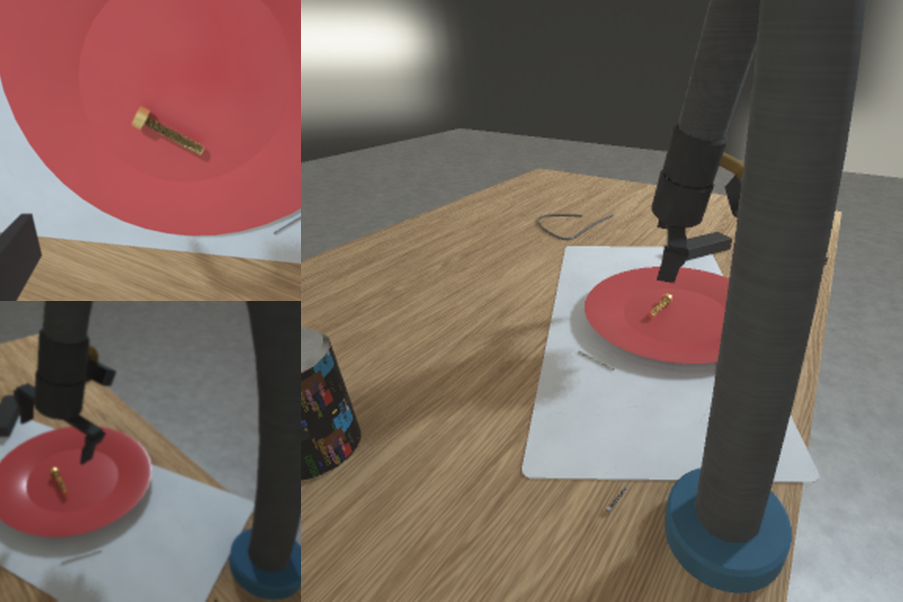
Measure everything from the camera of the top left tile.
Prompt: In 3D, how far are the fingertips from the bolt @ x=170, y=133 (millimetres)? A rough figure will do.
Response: Roughly 84 millimeters.

